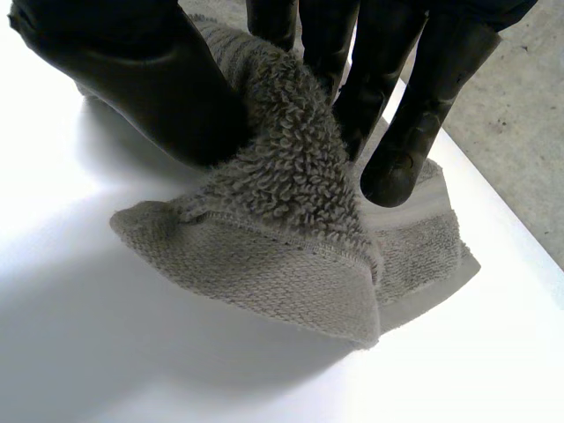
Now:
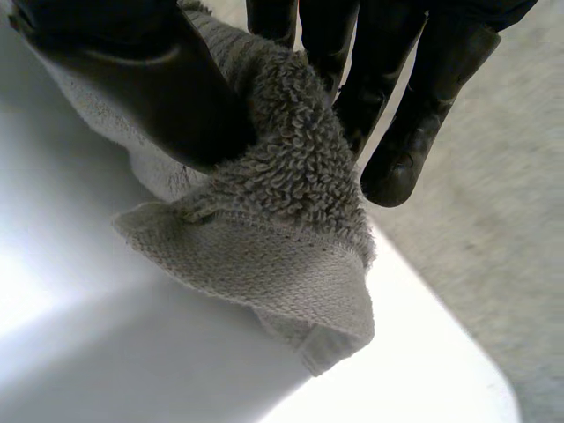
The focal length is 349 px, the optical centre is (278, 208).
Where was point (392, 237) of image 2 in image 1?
[507, 195]
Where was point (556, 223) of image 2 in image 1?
out of view
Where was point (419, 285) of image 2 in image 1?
[540, 251]
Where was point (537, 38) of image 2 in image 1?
out of view
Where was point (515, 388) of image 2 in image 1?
out of view
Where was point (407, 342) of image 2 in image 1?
[534, 308]
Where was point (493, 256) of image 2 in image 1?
out of view
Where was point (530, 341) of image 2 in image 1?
out of view
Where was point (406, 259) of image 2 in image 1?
[523, 221]
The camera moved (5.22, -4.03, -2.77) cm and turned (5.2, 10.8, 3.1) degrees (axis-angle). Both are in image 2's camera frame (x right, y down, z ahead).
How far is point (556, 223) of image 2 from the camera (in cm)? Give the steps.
In image 1: out of view, so can't triangulate
Depth ~ 56.0 cm
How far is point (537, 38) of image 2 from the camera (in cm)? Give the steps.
In image 1: out of view, so can't triangulate
Depth ~ 54.1 cm
